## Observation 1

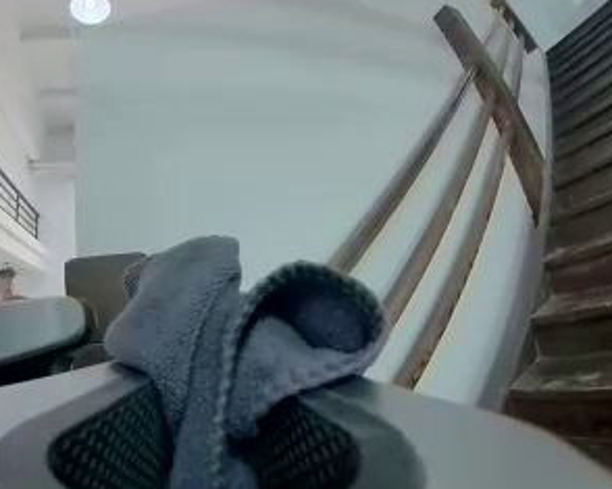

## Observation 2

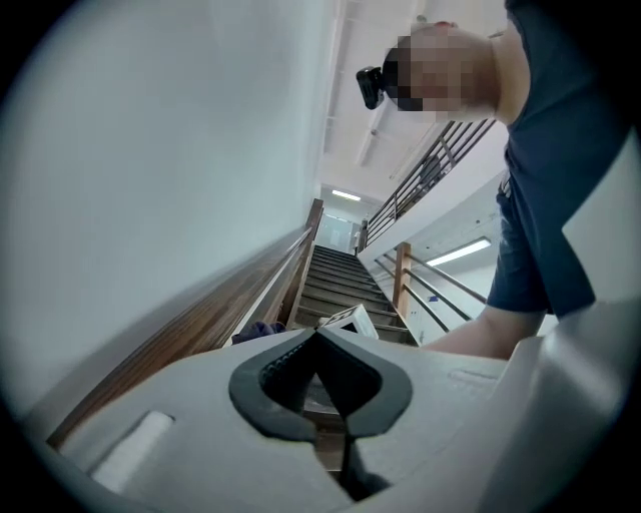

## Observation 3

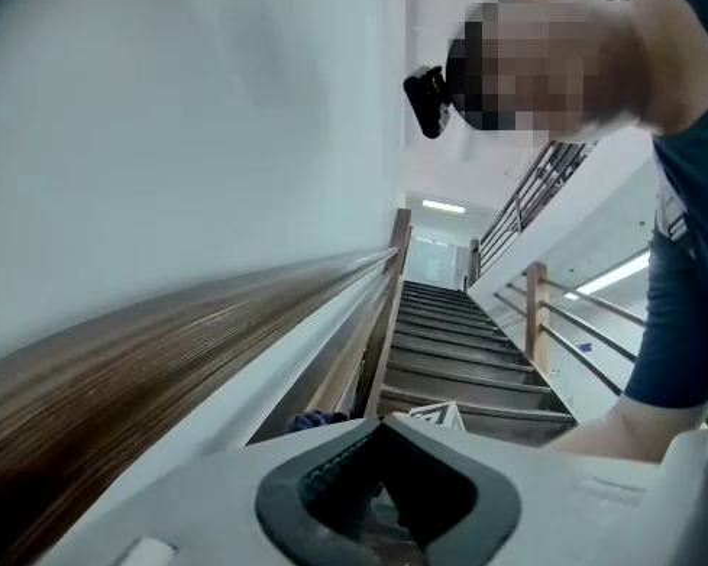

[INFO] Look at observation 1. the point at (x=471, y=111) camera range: 1589 millimeters
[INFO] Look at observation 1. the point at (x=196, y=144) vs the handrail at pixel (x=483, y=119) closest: the point at (x=196, y=144)
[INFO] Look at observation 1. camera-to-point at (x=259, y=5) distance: 1048 millimeters
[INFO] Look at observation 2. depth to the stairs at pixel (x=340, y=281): 2165 millimeters
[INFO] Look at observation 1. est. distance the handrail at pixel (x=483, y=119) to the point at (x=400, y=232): 926 millimeters
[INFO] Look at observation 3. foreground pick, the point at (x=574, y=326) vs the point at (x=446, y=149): the point at (x=574, y=326)
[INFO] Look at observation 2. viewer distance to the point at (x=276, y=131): 336 millimeters
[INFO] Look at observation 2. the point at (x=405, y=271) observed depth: 1819 millimeters
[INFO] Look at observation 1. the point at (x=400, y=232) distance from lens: 1059 millimeters
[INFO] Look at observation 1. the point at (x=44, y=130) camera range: 4637 millimeters
